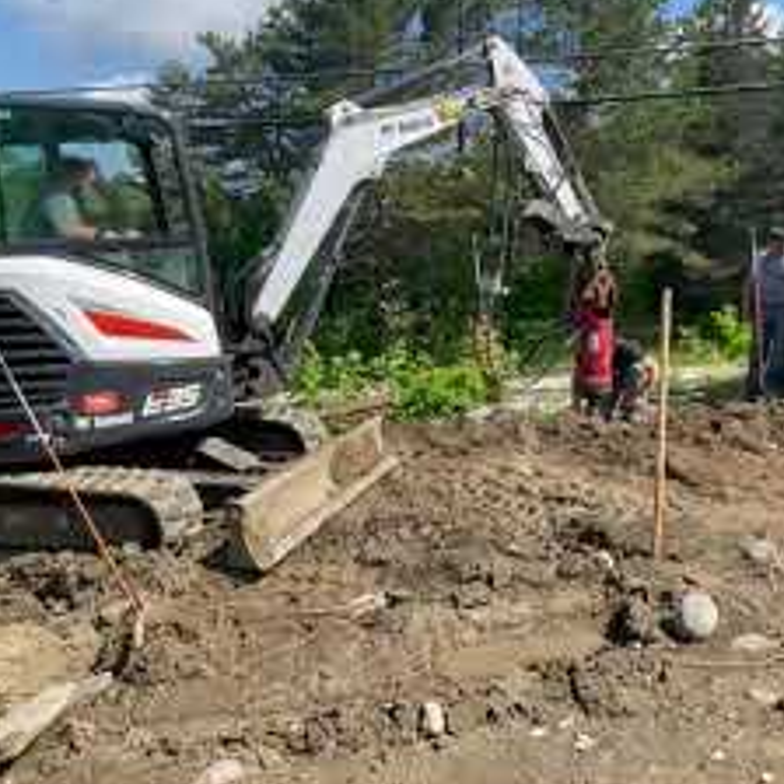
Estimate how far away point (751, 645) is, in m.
3.228
